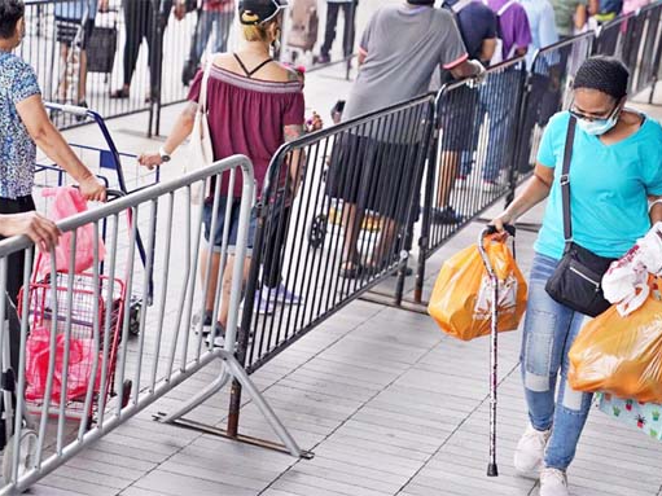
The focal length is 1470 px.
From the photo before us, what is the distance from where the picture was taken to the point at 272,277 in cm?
628

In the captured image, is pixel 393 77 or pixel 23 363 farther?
pixel 393 77

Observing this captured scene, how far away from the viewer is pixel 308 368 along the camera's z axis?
7.30m

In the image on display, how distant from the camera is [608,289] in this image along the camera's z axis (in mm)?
5523

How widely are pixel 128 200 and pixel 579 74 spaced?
1.84 m

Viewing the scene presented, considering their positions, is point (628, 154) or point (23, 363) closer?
point (23, 363)

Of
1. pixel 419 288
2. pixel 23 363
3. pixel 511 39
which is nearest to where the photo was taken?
pixel 23 363

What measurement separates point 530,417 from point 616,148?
1.27 metres

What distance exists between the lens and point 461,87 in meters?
8.51

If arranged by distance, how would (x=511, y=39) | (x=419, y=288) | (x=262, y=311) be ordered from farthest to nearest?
(x=511, y=39)
(x=419, y=288)
(x=262, y=311)

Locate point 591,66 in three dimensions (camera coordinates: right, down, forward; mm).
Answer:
(982, -684, 5572)

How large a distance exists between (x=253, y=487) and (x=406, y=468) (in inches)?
27.9

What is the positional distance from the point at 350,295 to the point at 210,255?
162 cm

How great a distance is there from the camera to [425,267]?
9.30 metres

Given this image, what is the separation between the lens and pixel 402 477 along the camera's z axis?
604 cm

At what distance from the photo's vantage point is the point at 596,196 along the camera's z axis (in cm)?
568

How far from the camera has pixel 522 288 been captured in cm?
611

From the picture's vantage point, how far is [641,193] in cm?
571

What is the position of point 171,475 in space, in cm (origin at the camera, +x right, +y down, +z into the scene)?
(-63, 90, 581)

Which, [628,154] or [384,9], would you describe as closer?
[628,154]

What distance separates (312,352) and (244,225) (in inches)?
68.9

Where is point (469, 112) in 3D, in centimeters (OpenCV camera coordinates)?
(83, -81, 878)

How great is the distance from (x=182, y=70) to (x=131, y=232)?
10637 mm
